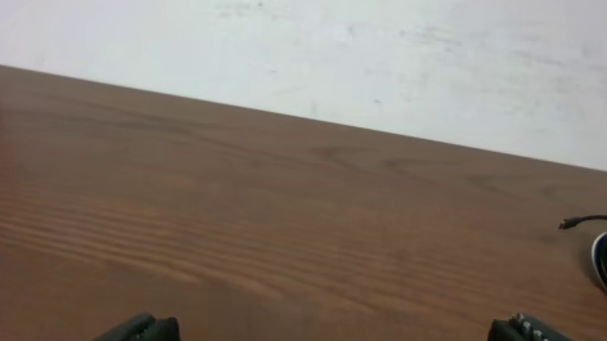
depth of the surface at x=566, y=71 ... 53.6cm
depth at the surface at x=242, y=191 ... 44.3cm
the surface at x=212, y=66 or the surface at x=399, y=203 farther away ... the surface at x=212, y=66
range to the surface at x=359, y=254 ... 37.3cm
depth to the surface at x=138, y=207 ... 40.0cm
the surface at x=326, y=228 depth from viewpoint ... 40.3cm
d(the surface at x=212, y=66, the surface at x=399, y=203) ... 34.0cm
